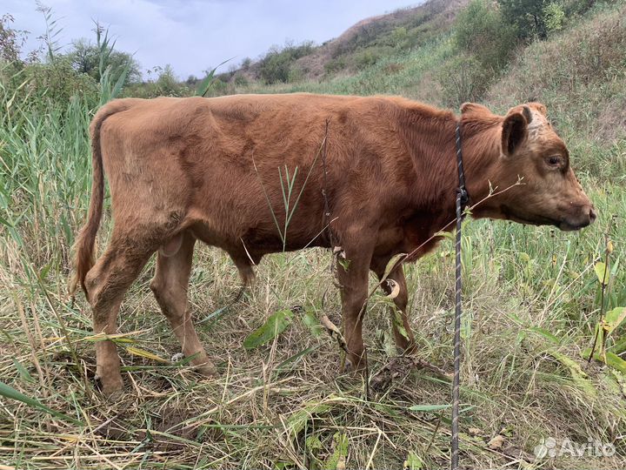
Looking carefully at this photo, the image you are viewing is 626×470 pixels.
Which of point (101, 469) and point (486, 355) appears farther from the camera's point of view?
point (486, 355)

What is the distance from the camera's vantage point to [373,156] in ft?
8.95

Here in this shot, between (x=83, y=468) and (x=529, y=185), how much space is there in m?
2.77

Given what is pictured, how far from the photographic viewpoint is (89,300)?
291 centimetres

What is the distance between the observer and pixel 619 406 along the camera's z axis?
9.12ft

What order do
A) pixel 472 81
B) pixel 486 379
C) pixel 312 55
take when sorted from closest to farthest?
1. pixel 486 379
2. pixel 472 81
3. pixel 312 55

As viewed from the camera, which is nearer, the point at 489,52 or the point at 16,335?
the point at 16,335

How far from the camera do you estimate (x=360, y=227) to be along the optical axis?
270cm

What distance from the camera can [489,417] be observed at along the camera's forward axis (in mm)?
2658

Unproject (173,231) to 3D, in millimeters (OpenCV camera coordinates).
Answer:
(-836, -23, 2777)

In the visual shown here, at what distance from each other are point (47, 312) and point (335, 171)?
82.9 inches

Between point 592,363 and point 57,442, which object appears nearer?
point 57,442

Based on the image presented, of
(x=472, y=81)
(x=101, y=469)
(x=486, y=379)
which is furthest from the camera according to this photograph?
(x=472, y=81)

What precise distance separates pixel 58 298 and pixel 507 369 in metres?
3.00

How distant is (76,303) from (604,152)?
9166 mm

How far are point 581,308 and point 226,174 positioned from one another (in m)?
2.87

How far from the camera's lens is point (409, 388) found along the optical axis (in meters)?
2.82

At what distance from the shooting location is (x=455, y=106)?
17203 mm

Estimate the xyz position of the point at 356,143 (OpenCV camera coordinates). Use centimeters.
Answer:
(25, -54, 273)

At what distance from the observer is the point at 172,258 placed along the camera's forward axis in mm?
3295

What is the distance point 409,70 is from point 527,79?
36.3ft

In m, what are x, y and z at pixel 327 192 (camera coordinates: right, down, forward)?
(0.08, -0.25, 2.74)

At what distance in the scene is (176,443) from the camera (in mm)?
2348
